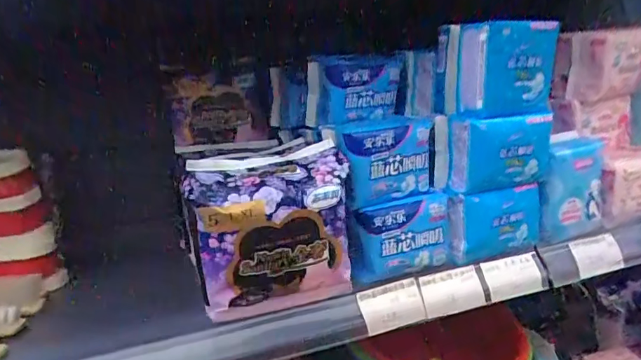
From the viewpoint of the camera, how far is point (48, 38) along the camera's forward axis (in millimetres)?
389

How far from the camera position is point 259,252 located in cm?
39.5

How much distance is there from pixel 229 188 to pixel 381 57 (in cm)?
27.2

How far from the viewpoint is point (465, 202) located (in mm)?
480

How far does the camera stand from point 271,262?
40.2 cm

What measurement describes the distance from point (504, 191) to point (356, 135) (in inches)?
7.17

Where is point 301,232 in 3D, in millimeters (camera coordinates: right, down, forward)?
(-18, 48, 404)

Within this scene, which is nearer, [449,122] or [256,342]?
[256,342]

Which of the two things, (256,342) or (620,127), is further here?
(620,127)

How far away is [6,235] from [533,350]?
708mm

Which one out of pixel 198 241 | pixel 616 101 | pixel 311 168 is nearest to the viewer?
pixel 198 241

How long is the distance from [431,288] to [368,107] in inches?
9.03

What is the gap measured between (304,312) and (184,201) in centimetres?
16.0

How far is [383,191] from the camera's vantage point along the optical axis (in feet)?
1.530

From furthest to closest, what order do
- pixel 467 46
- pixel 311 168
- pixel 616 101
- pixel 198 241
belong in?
pixel 616 101 > pixel 467 46 > pixel 311 168 > pixel 198 241

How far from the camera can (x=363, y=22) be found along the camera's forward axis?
47.2 cm

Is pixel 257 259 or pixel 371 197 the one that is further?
pixel 371 197

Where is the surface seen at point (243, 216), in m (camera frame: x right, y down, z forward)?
(-0.067, 0.031, 0.382)

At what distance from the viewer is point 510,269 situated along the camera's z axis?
499 mm

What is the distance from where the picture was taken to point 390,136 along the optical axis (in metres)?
0.468

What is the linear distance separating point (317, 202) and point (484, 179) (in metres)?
0.195

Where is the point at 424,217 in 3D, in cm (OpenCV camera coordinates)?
(11.2, 4.0, 47.6)

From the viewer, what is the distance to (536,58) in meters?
0.470
